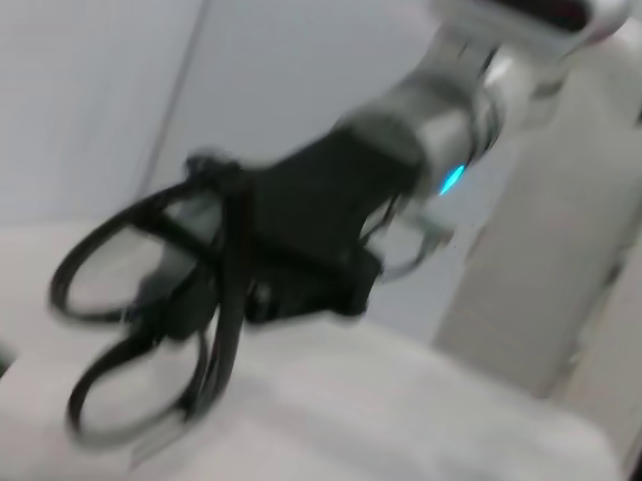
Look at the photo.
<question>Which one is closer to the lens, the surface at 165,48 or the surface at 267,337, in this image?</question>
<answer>The surface at 267,337.</answer>
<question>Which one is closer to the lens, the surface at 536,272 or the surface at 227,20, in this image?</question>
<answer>The surface at 227,20.</answer>
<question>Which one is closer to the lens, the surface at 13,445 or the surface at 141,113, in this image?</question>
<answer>The surface at 13,445.</answer>
